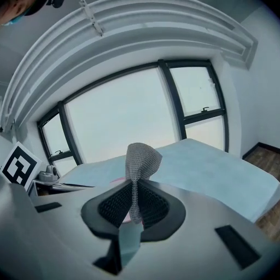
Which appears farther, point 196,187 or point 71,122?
point 71,122

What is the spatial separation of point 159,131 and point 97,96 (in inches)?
40.87

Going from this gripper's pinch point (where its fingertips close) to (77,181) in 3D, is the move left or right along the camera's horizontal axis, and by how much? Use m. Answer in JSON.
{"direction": "left", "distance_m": 0.459}

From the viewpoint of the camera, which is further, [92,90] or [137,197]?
[92,90]

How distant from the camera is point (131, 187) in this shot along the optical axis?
9.6cm

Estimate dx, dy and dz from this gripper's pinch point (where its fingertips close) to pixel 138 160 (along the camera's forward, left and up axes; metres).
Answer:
(0.002, -0.011, 0.024)

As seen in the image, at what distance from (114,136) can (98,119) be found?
0.351 metres

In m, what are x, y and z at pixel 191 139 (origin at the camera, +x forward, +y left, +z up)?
(0.736, -0.497, 0.007)

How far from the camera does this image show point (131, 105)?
1.046 meters

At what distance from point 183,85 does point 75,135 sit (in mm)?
1810

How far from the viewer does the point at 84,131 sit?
3.704ft

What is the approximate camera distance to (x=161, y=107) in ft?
3.434

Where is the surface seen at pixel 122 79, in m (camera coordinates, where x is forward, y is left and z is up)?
(0.975, 0.238, 0.844)

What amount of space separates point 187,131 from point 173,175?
90.7 cm

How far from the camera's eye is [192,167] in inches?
14.55

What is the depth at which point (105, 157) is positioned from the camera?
1202 mm

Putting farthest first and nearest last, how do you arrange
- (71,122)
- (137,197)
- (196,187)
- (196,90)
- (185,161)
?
(71,122)
(196,90)
(185,161)
(196,187)
(137,197)

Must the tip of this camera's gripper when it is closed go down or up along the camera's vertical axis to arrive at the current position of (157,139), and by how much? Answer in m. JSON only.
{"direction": "up", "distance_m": 0.062}

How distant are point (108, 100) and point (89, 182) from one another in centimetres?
102.9

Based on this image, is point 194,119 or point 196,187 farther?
point 194,119

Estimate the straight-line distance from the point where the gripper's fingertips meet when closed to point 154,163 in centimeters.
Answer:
4.2

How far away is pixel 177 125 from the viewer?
102.3 cm

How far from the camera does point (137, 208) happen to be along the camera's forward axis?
0.310ft

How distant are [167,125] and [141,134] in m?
0.379

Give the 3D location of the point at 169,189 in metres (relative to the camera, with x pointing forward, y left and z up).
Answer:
(0.074, -0.030, -0.049)

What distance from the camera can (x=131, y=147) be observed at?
0.119 metres

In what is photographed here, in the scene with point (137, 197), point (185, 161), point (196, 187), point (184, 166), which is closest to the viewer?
point (137, 197)
